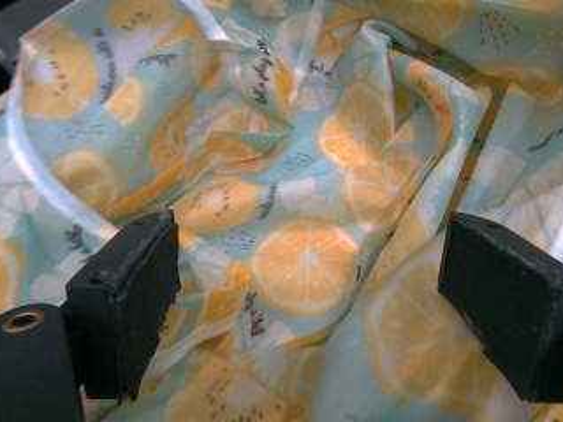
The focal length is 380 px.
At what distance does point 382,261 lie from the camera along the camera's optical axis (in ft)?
0.450

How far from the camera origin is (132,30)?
0.575ft

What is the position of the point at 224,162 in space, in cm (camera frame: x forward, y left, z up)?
(19.9, 3.0, 2.5)

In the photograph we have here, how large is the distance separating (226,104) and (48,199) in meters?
0.092

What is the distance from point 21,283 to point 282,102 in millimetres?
133

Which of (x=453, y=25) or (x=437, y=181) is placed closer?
(x=437, y=181)

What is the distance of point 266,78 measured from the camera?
0.598ft

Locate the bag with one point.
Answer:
[299,176]

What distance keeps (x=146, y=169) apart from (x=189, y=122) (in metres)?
0.032

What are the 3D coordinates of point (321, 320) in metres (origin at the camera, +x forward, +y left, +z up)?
(0.157, -0.016, -0.045)

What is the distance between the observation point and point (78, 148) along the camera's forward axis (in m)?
0.151

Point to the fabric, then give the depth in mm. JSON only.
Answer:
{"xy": [303, 305], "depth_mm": 160}

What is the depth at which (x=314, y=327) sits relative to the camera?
15.6 cm

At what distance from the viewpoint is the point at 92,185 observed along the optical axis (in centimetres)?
15.0

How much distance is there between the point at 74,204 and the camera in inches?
5.46

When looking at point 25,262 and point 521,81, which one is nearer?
point 25,262

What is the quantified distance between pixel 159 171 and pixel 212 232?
0.038 m

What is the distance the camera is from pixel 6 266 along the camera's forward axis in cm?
11.8

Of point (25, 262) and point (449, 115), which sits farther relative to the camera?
point (449, 115)
